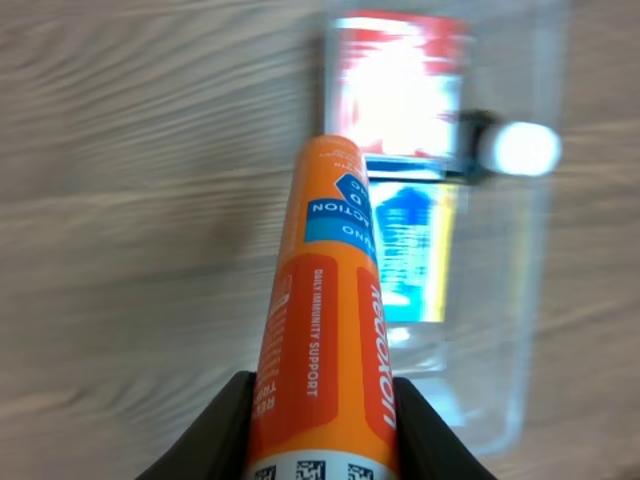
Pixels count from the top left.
Which would the camera see as farther away: the spot at (515, 404) or the spot at (558, 87)?
=> the spot at (515, 404)
Find the real distance, not the image one, between the spot at (515, 404) and the spot at (558, 87). Answer in cm. Roughly is fine.
=> about 29 cm
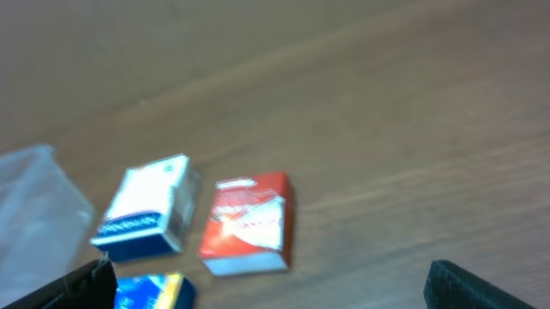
Which would the camera see as farther away: the spot at (469, 72) or the spot at (91, 144)?
=> the spot at (91, 144)
Find the real distance, not the image one, between the spot at (469, 72) and the spot at (452, 96). Answer in cm. Roughly is fine.
=> about 5 cm
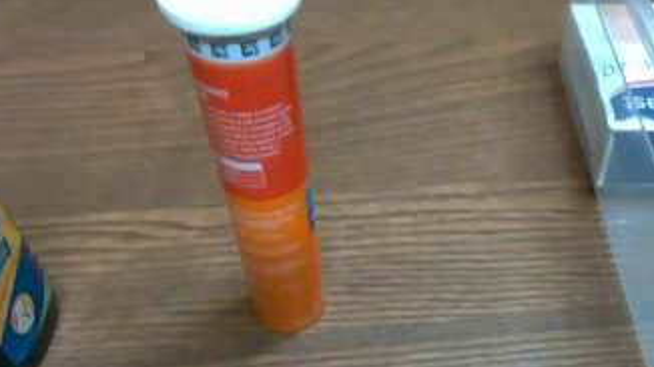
Which would the camera see as farther away: the spot at (125, 49) or the spot at (632, 243)?
=> the spot at (125, 49)
Find the real distance, not the image one, between the spot at (632, 243) and the spot at (55, 317). Answer in cm. Roughly is fine.
=> about 23 cm
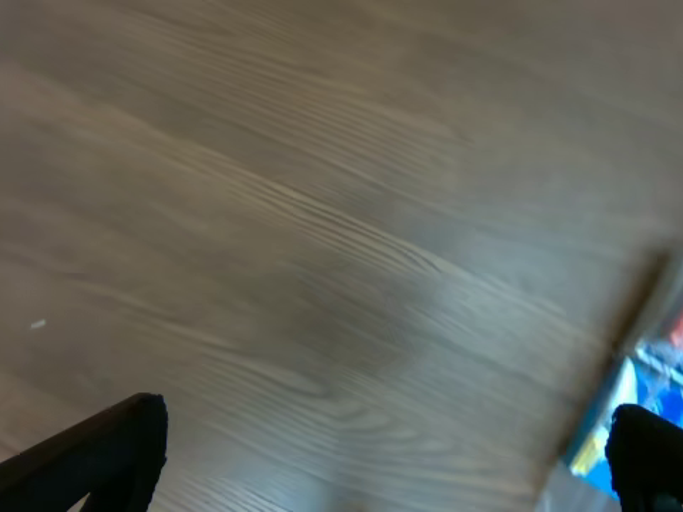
Find the real distance, not the image one, between the spot at (177, 290) and the spot at (579, 472). Answer in cm. Roughly is fine.
=> about 41 cm
